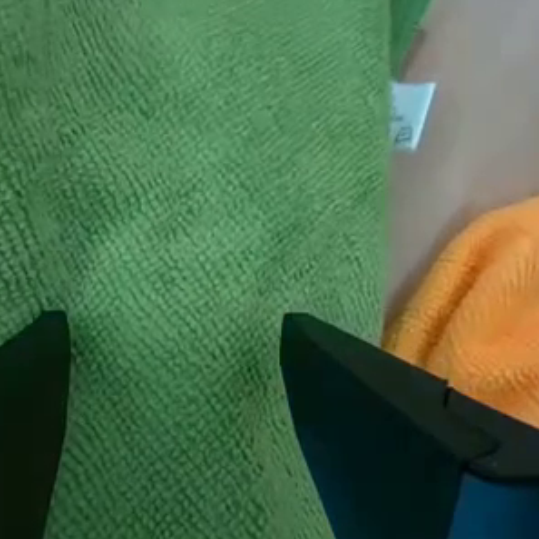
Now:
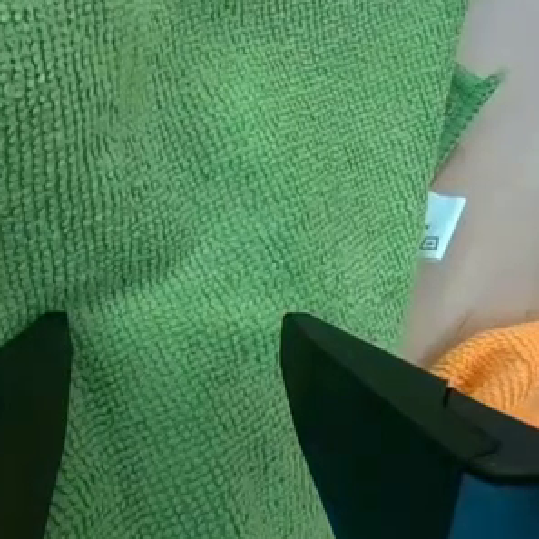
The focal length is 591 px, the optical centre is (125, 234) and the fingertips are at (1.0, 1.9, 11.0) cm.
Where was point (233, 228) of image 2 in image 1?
[184, 158]
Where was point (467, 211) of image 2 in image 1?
[438, 97]
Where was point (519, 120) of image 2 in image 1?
out of view
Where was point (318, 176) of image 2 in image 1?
[263, 90]
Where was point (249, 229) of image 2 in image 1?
[199, 157]
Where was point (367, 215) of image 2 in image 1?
[324, 121]
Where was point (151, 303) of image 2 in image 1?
[120, 248]
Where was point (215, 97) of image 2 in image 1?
[139, 34]
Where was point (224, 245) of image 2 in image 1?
[180, 177]
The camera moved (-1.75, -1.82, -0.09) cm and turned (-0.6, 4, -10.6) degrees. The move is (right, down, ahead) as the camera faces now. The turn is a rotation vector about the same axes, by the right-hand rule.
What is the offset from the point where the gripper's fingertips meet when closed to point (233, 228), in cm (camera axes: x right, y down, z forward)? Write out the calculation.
Same point in image 1: (184, 158)
Lens distortion: small
With the camera's turn undone = (184, 158) rotated by (0.6, -4, 10.6) degrees = (156, 160)
Shift in x = 156 - 233 = -77 px
Pixels from centre = 156 - 125 = 31 px
Depth = (focal length * move right - pixels from centre * move ahead) / shift = (591 * (-1.75) - 31 * (-0.09)) / (-77) = (-1034.25 - (-2.79)) / (-77) = -1031.46 / (-77) = 13.4 cm
Right of the camera = (x - centre x) * depth / focal length = (233 - 125) * 13.4 / 591 = 2.4 cm
Down from the camera = (y - centre y) * depth / focal length = (228 - 234) * 13.4 / 591 = -0.1 cm
From the fingertips = (right, down, depth) - fingertips = (2.4, -0.1, 13.4) - (1.0, 1.9, 11.0) = (1.4, -2.0, 2.4) cm
Is that point where the fingertips would close? no
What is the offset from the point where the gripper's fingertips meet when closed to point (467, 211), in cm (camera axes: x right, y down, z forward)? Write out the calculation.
Same point in image 1: (438, 97)
Lens distortion: small
With the camera's turn undone = (438, 97) rotated by (0.6, -4, 10.6) degrees = (407, 150)
Shift in y = 150 - 211 = -61 px
Pixels from centre = 150 - 234 = -84 px
Depth = (focal length * move down - pixels from centre * move ahead) / shift = (591 * (-1.82) - (-84) * (-0.09)) / (-61) = (-1075.62 - 7.56) / (-61) = -1083.18 / (-61) = 17.8 cm
Right of the camera = (x - centre x) * depth / focal length = (467 - 125) * 17.8 / 591 = 10.3 cm
Down from the camera = (y - centre y) * depth / focal length = (211 - 234) * 17.8 / 591 = -0.7 cm
From the fingertips = (right, down, depth) - fingertips = (10.3, -0.7, 17.8) - (1.0, 1.9, 11.0) = (9.3, -2.6, 6.8) cm
Is that point where the fingertips would close? no
